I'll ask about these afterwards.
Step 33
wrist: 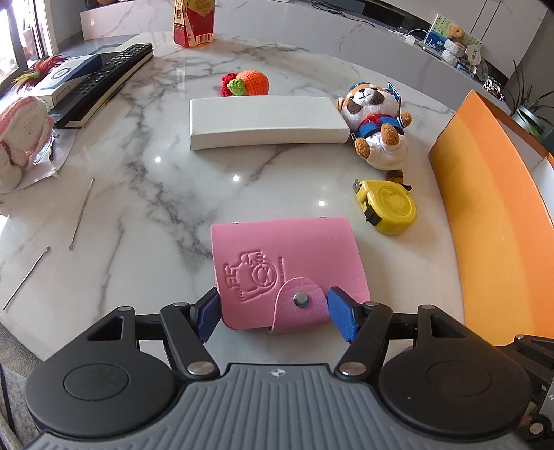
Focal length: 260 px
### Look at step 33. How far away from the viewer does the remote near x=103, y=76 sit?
~23.3 cm

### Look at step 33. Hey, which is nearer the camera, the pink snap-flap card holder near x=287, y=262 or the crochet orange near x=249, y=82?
The pink snap-flap card holder

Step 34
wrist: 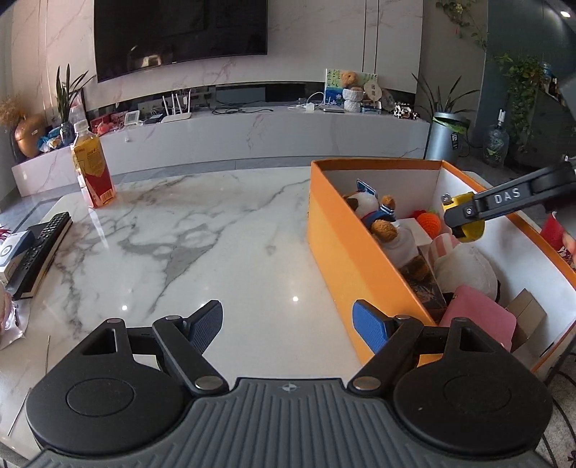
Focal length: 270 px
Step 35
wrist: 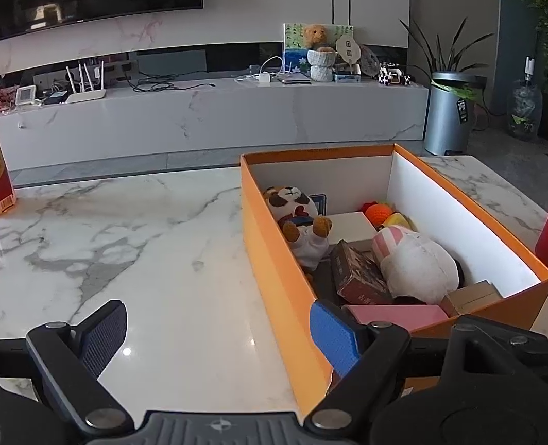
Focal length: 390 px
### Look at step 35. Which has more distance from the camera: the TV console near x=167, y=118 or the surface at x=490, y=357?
The TV console near x=167, y=118

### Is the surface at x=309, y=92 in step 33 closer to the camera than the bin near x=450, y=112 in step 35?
Yep

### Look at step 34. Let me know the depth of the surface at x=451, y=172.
~32.8 cm

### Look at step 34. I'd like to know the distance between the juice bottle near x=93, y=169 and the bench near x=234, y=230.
~32.0 cm

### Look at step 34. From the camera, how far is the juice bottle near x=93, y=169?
~40.1 cm

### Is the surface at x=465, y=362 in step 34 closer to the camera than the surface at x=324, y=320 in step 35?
Yep

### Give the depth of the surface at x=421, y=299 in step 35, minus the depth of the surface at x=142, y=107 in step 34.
-120.2 cm

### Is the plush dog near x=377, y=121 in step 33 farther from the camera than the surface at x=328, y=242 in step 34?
Nope

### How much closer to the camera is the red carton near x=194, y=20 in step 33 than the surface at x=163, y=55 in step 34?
98.2 cm

